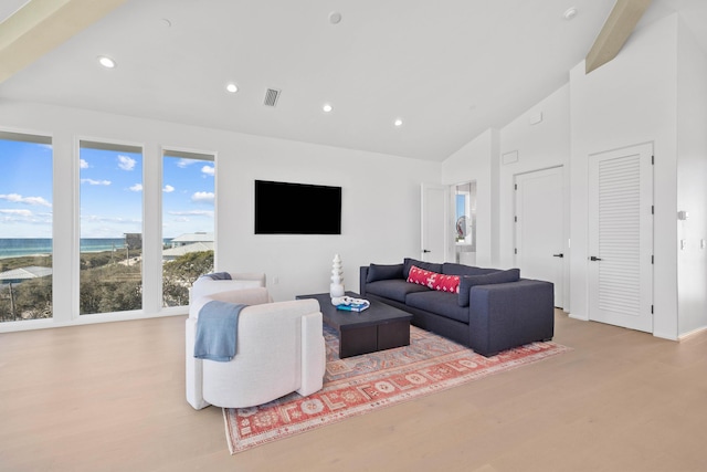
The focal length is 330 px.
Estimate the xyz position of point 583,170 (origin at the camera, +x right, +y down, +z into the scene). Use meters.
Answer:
(3.07, -0.87, 4.35)

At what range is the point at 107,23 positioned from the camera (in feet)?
9.85

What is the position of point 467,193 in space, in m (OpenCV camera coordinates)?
(2.52, -0.92, 7.18)

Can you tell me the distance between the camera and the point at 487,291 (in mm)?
3027

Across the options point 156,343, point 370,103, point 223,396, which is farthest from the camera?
point 370,103

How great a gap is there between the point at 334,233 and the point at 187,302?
99.1 inches

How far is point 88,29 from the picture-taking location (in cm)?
305

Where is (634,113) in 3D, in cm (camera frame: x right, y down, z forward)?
(333, -145, 387)

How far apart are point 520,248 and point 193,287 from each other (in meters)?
4.91

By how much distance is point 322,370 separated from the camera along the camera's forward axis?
2.35 metres

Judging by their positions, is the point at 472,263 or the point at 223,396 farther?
the point at 472,263

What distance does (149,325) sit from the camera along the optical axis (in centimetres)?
412

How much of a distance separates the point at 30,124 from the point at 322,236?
3989 millimetres

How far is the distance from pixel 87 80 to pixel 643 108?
6.32 meters

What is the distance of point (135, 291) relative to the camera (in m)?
4.49

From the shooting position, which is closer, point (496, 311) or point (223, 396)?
point (223, 396)

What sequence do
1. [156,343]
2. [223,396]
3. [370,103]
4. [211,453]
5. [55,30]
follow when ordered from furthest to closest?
[370,103] > [156,343] > [55,30] > [223,396] > [211,453]

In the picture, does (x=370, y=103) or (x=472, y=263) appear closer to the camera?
(x=370, y=103)

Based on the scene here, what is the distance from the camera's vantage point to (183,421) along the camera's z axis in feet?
6.68

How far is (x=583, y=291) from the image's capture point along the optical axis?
4.37m

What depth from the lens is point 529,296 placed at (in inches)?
130

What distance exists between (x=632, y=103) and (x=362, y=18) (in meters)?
3.34

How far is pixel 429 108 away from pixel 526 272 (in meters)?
3.07
